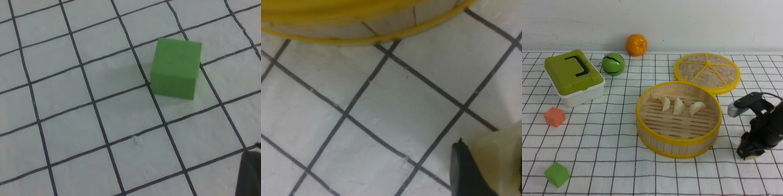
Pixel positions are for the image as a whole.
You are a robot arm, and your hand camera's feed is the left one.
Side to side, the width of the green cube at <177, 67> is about 1.4 inches.
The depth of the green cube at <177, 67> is 11.2 inches.
